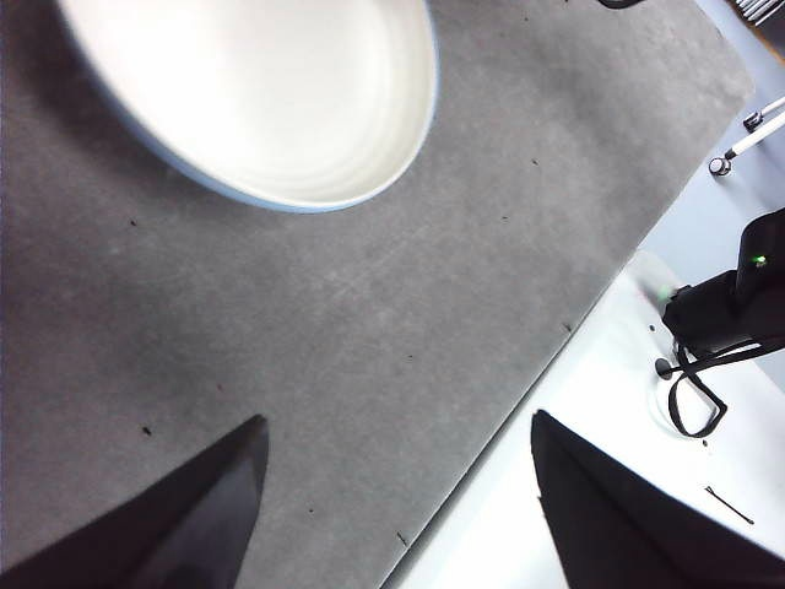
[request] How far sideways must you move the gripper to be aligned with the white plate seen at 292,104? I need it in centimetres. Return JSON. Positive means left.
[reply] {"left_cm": 7.1}
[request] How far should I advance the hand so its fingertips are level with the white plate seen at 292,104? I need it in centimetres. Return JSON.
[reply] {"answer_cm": 27.6}
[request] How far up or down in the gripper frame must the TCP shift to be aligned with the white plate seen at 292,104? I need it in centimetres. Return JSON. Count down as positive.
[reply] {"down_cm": -6.0}
